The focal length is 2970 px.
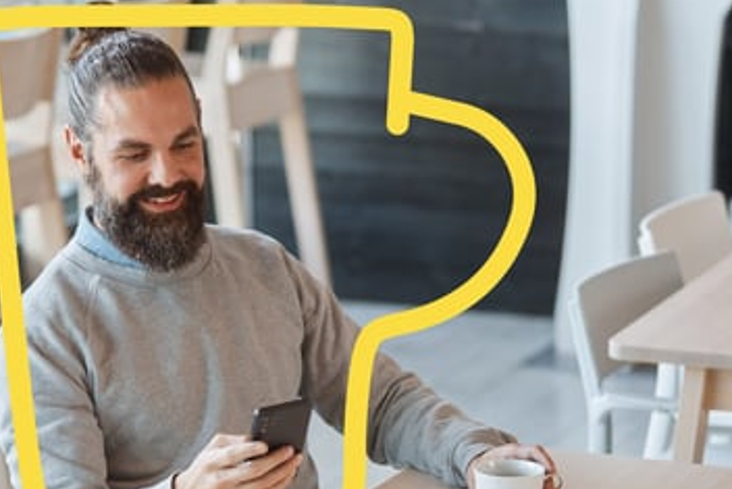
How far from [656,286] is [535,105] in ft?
10.2

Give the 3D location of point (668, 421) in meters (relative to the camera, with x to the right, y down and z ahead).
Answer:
(0.51, 0.30, 5.05)

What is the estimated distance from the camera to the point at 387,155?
8.22 meters

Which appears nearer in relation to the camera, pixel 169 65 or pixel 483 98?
pixel 169 65

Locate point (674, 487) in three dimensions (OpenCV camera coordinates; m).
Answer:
(0.36, 0.28, 3.44)

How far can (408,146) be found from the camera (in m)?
8.18

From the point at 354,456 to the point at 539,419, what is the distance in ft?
14.3

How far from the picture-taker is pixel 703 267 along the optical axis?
5.31 meters

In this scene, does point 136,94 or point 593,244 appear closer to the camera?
point 136,94

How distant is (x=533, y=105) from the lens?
793 centimetres

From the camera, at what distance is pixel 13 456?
9.87 ft

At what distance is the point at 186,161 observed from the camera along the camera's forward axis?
114 inches

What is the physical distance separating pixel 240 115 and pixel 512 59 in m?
0.98

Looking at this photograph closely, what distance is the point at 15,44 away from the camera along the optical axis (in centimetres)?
557

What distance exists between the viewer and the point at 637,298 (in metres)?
4.82

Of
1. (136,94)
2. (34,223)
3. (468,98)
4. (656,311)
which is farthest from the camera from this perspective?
(468,98)

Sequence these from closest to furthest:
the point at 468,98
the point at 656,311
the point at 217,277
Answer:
the point at 217,277, the point at 656,311, the point at 468,98

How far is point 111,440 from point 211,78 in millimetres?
3805

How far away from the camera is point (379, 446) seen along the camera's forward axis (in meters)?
3.64

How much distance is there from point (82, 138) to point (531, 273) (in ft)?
17.1

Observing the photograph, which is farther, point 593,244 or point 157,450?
point 593,244

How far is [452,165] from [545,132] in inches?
12.4

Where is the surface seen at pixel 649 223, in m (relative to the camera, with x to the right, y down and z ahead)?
(0.49, -0.04, 5.09)
